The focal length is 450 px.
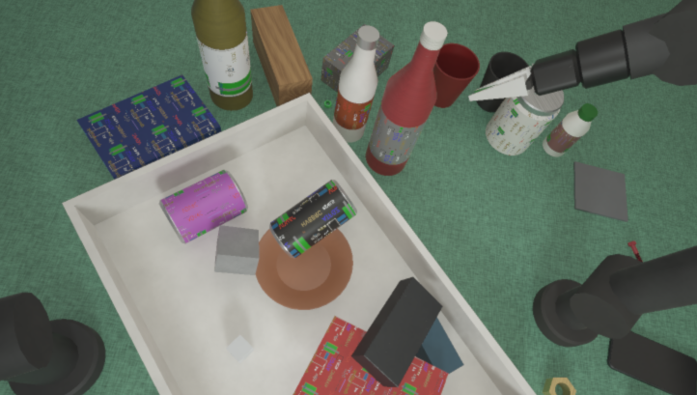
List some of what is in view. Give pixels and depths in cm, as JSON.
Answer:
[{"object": "phone", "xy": [655, 365], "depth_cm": 70.6}, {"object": "plate", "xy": [305, 271], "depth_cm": 70.4}, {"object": "box", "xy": [398, 332], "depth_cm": 58.2}]

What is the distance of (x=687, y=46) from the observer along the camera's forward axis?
0.453 metres

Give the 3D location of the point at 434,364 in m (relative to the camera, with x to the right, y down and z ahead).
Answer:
(0.120, 0.233, 0.618)

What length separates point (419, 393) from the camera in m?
0.584

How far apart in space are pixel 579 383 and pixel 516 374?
159 millimetres

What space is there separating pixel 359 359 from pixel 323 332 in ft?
0.377

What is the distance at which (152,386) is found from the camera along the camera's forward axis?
0.615 m

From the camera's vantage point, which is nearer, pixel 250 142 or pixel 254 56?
pixel 250 142

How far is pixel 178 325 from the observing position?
0.650m

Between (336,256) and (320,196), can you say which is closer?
(320,196)

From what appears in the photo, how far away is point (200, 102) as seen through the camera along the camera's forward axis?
79.9 cm

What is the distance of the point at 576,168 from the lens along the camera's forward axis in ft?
2.830

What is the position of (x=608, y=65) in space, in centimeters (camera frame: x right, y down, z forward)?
(29.1, -14.8, 50.0)

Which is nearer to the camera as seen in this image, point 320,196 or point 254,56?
point 320,196

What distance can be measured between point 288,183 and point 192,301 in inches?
9.48

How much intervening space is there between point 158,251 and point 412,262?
0.391 metres

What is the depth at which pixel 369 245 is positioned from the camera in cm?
74.1

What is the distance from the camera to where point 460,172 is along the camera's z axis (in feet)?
2.723
